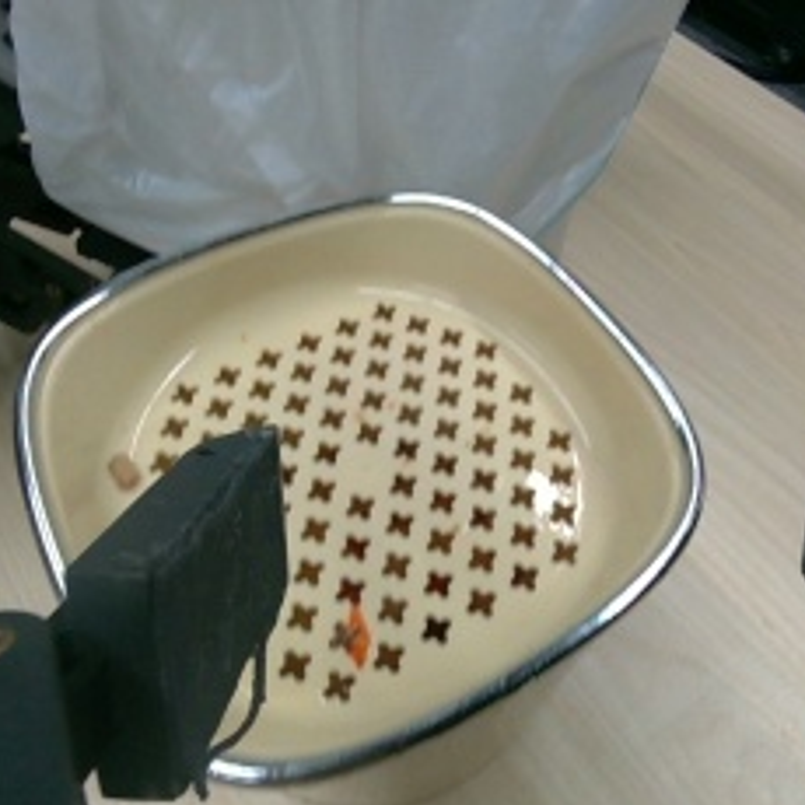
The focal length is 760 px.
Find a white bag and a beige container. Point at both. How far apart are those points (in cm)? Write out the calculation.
White bag: pixel (229, 113), depth ~ 20.5 cm
Beige container: pixel (379, 327), depth ~ 23.1 cm
Difference in the image plane ~ 6.7 cm
Depth difference = 23.1 - 20.5 = 2.6 cm
Straight-line distance = sqrt(difference in the image plane**2 + depth difference**2) = sqrt(6.7**2 + 2.6**2) = 7.2 cm
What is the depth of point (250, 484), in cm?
8.7
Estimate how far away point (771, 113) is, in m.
0.498
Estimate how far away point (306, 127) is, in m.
0.211
